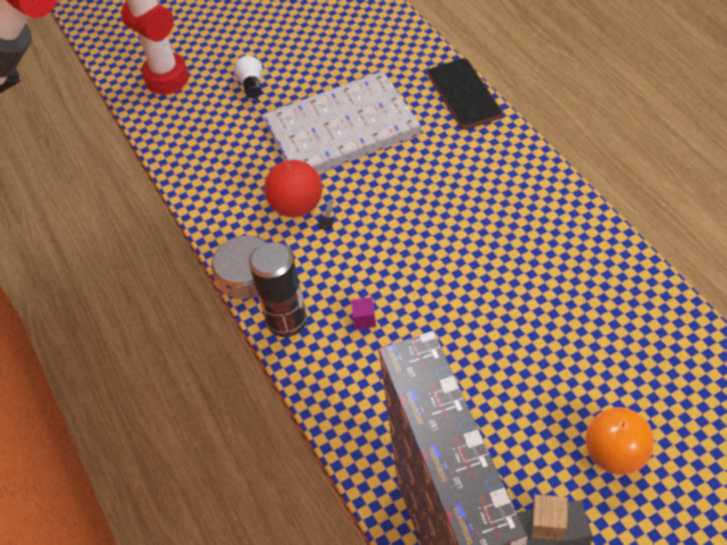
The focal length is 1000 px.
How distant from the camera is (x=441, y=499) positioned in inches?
31.87

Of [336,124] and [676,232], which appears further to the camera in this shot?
[676,232]

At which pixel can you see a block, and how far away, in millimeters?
[550, 517], 993 millimeters

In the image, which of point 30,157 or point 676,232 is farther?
point 30,157

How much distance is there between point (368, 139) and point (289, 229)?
0.19 m

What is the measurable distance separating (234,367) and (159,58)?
31.22 inches

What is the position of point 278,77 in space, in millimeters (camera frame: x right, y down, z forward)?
(-133, -306, 1565)

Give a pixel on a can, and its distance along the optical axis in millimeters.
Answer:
(278,288), 1178 millimeters

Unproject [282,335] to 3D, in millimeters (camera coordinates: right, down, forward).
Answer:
(-102, 79, 1255)

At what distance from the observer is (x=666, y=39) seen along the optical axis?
8.574ft

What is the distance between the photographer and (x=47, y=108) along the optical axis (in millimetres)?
2667

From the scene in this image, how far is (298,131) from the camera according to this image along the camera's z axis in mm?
1461

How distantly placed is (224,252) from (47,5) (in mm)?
373

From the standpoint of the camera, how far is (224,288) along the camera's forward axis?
1.30m

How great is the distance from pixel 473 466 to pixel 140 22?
923 millimetres

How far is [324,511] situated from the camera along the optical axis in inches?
74.56

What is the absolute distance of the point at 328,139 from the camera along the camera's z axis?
1446 mm

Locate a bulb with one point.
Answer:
(249, 75)

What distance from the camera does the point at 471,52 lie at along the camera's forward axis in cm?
265.0

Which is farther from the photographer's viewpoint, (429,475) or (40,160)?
(40,160)
